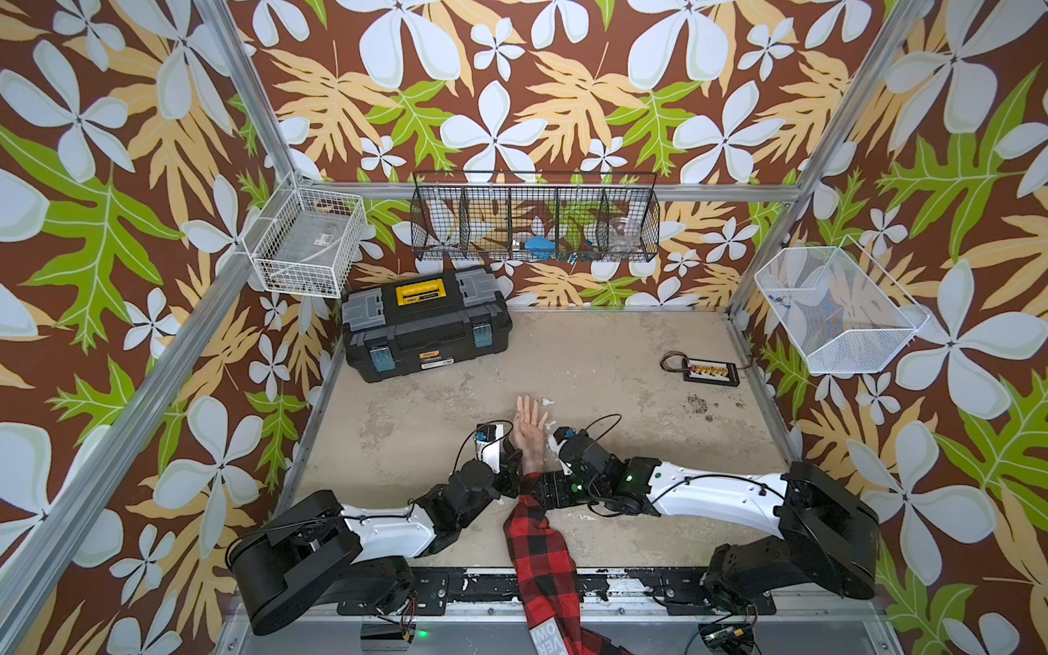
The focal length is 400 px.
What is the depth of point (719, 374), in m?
1.07
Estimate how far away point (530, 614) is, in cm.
71.6
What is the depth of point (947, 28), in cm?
64.3
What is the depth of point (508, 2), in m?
0.69
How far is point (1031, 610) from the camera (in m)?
0.52
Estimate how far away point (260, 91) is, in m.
0.80
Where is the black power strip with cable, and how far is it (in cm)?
(711, 372), 107.0 cm
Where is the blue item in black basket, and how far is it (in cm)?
(541, 248), 95.8 cm
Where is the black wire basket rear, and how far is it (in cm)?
(488, 216), 99.2 cm
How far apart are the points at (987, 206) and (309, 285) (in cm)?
111.8
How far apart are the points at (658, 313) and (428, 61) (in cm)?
88.5
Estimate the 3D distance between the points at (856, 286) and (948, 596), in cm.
54.0
